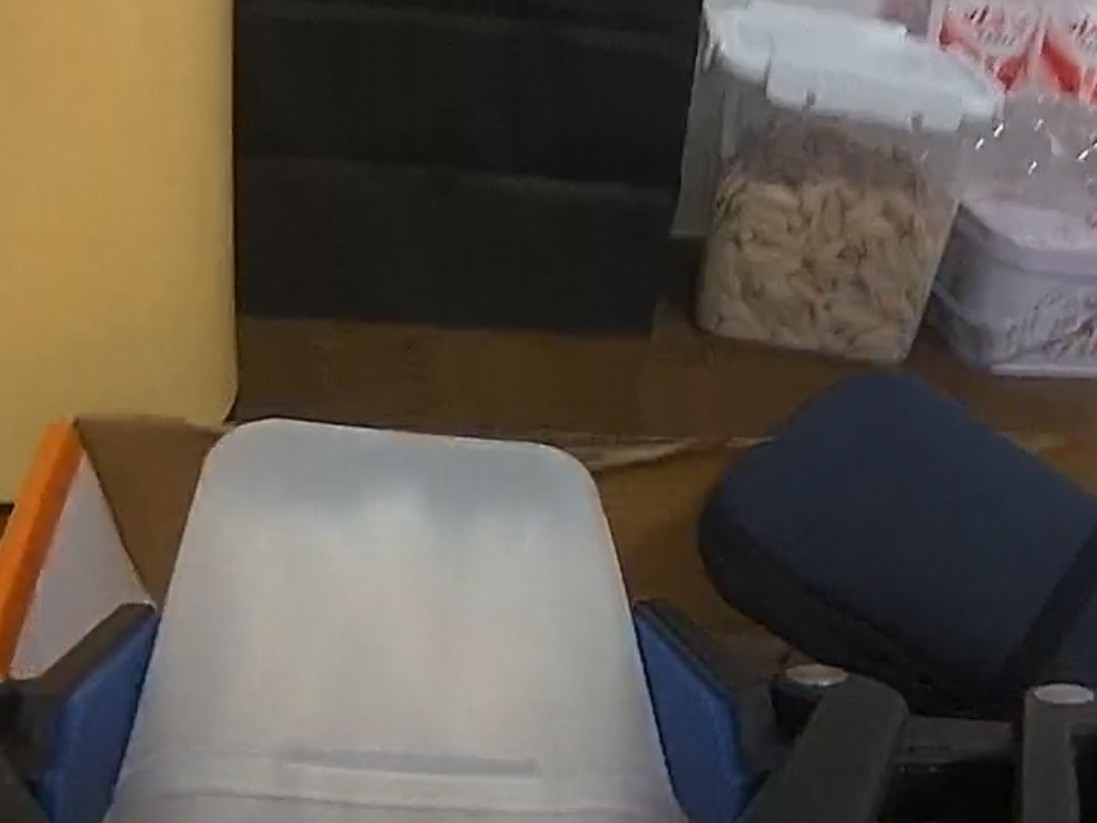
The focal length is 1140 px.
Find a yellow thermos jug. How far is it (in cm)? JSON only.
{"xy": [26, 12], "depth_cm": 27.9}
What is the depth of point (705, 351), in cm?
46.0
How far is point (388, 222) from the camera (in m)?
0.451
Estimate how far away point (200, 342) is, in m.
0.369
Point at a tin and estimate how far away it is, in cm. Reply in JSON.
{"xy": [1048, 287], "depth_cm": 44.0}
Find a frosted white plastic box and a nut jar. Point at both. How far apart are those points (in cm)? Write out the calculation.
Frosted white plastic box: pixel (392, 623), depth ≈ 13.1 cm
Nut jar: pixel (835, 196), depth ≈ 42.5 cm
Difference across the image ≈ 19.5 cm
Depth difference = 42.5 - 13.1 = 29.4 cm
Distance = sqrt(difference across the image^2 + depth difference^2) = sqrt(19.5^2 + 29.4^2) = 35.3 cm
